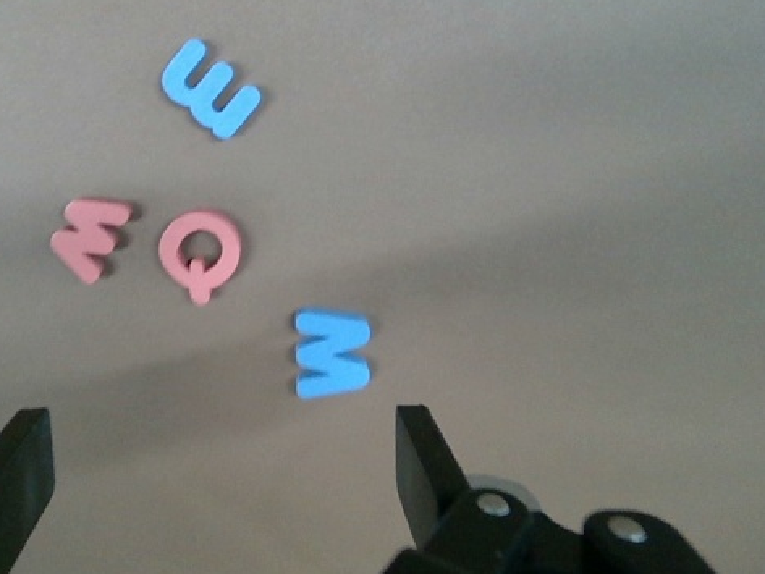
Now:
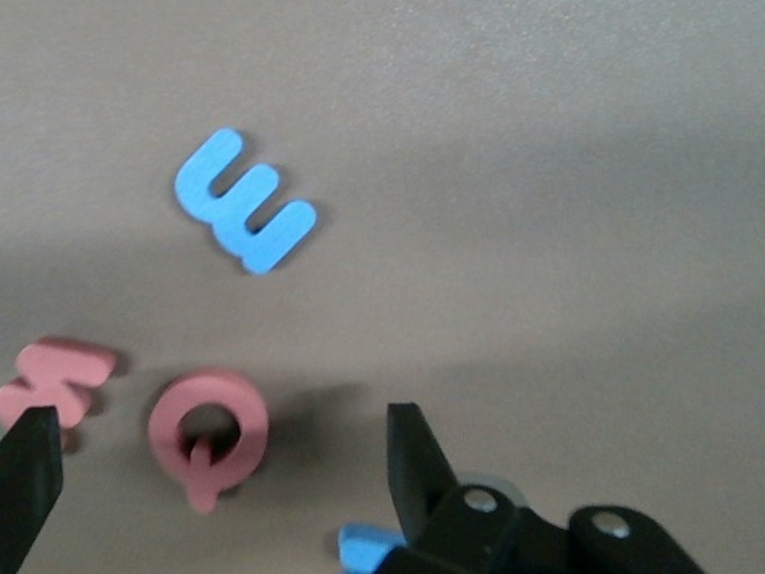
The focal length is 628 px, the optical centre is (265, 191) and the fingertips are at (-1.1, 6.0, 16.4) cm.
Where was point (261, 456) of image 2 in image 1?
[237, 264]
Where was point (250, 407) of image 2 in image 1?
[227, 232]
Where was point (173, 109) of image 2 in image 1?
[155, 28]
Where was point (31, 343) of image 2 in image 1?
[73, 200]
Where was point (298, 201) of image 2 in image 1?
[247, 86]
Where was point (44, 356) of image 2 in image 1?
[83, 208]
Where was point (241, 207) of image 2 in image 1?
[209, 93]
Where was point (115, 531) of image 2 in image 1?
[143, 324]
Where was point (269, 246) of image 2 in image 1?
[230, 119]
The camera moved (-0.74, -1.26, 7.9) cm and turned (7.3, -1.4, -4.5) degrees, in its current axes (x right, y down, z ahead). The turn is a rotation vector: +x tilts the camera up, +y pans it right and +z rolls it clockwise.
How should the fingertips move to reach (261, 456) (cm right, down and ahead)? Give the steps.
In image 1: (237, 264)
Lens distortion: small
Without the rotation = (237, 264) rotated by (-7.3, 1.4, 4.5) degrees = (243, 345)
Parallax in y = 345 - 456 = -111 px
Pixels from centre = 345 - 191 = 154 px
Depth = (focal length * move down - pixels from centre * move ahead) / parallax = (628 * (-1.26) - 154 * 7.9) / (-111) = (-791.28 - 1216.6) / (-111) = -2007.88 / (-111) = 18.1 cm
Right of the camera = (x - centre x) * depth / focal length = (261 - 265) * 18.1 / 628 = -0.1 cm
Down from the camera = (y - centre y) * depth / focal length = (456 - 191) * 18.1 / 628 = 7.6 cm
Offset = (right, down, depth) - fingertips = (-0.1, 7.6, 18.1) - (-1.1, 6.0, 16.4) = (1.0, 1.6, 1.7) cm
Between the fingers? no
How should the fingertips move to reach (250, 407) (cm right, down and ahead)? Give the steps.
In image 1: (227, 232)
Lens distortion: small
Without the rotation = (227, 232) rotated by (-7.3, 1.4, 4.5) degrees = (236, 311)
Parallax in y = 311 - 407 = -96 px
Pixels from centre = 311 - 191 = 120 px
Depth = (focal length * move down - pixels from centre * move ahead) / parallax = (628 * (-1.26) - 120 * 7.9) / (-96) = (-791.28 - 948) / (-96) = -1739.28 / (-96) = 18.1 cm
Right of the camera = (x - centre x) * depth / focal length = (250 - 265) * 18.1 / 628 = -0.4 cm
Down from the camera = (y - centre y) * depth / focal length = (407 - 191) * 18.1 / 628 = 6.2 cm
Offset = (right, down, depth) - fingertips = (-0.4, 6.2, 18.1) - (-1.1, 6.0, 16.4) = (0.7, 0.2, 1.7) cm
Between the fingers? no
